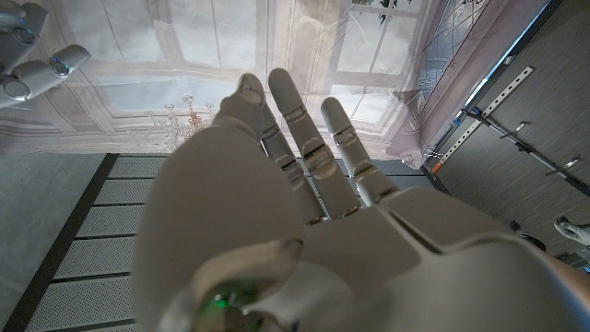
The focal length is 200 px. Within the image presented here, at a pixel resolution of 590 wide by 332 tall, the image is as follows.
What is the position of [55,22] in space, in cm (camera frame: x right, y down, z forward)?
(-44.6, -25.9, 38.9)

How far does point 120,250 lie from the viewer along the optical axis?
3.627 feet

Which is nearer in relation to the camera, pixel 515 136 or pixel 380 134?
pixel 380 134

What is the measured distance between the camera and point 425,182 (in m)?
1.81

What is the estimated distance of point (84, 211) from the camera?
3.973 feet

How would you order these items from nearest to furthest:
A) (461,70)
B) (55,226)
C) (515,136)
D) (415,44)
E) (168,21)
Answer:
(168,21)
(415,44)
(461,70)
(55,226)
(515,136)

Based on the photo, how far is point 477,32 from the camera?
542 mm

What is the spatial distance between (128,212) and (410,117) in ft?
5.05

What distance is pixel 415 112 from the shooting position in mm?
629

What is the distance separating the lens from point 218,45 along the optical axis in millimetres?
421

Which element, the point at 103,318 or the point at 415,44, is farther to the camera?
the point at 103,318

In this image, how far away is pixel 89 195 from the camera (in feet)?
4.20

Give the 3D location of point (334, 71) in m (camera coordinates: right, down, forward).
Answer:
(0.103, -0.217, 0.485)

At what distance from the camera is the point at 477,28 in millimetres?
538

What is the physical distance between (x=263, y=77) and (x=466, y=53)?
0.57 metres

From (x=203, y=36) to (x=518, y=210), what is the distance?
75.09 inches

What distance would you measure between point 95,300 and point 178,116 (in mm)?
986

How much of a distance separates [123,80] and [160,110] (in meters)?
0.09

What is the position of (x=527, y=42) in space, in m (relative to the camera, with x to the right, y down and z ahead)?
(1.430, -0.711, 1.239)

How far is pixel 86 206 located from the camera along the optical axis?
1.24m

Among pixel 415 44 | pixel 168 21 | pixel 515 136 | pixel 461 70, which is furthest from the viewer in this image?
pixel 515 136

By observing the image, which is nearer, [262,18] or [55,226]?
[262,18]

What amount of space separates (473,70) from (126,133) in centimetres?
100.8
